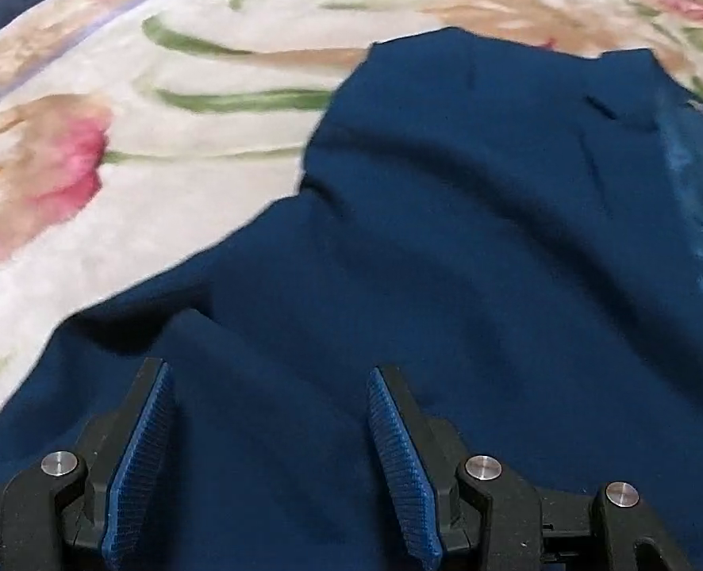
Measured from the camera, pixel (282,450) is 126 millimeters away.
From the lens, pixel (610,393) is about 141 millimeters away.
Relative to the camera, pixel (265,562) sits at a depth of 112 millimeters.
